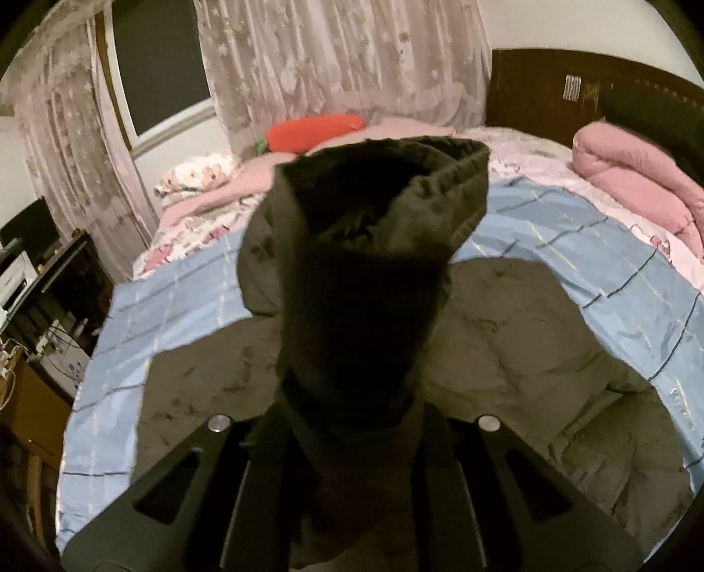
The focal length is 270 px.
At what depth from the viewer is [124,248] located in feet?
3.692

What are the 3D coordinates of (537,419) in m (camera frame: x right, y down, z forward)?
(0.156, 0.119, 0.165)

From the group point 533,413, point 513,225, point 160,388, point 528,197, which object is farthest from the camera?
point 528,197

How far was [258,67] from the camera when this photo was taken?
0.949 meters

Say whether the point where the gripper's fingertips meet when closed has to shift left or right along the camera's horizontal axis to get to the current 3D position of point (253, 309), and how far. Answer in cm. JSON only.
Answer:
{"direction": "left", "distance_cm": 14.6}

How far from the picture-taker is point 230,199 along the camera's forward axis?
3.109ft

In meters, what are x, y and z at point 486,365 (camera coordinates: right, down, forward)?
(0.123, 0.079, 0.217)

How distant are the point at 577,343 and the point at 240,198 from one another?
1086 mm

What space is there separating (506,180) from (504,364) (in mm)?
638

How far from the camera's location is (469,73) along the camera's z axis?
117.3 centimetres

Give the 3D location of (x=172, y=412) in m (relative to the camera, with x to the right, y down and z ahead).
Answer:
(-0.220, 0.163, 0.247)

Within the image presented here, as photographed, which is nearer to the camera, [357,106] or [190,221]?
[190,221]

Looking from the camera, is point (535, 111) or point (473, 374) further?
point (535, 111)

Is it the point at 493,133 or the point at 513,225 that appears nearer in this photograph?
the point at 513,225

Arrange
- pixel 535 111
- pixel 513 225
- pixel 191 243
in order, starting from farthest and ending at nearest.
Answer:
pixel 535 111
pixel 191 243
pixel 513 225

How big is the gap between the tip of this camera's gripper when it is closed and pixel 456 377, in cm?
13.6

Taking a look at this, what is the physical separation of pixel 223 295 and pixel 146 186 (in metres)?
1.243

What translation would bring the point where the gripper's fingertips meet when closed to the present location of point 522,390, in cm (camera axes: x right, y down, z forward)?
(15.0, 6.4, 5.9)

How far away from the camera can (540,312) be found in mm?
242

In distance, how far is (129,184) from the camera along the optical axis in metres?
1.021

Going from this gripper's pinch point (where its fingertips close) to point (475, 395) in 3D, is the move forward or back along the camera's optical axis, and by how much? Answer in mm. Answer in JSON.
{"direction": "forward", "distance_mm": 67}

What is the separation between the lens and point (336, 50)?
998mm

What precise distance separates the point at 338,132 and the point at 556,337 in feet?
4.038

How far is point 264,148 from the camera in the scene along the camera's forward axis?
113.6 centimetres

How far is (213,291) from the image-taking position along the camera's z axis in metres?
0.490

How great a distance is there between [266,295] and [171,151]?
1.315 metres

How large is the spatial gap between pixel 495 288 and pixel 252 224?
374 mm
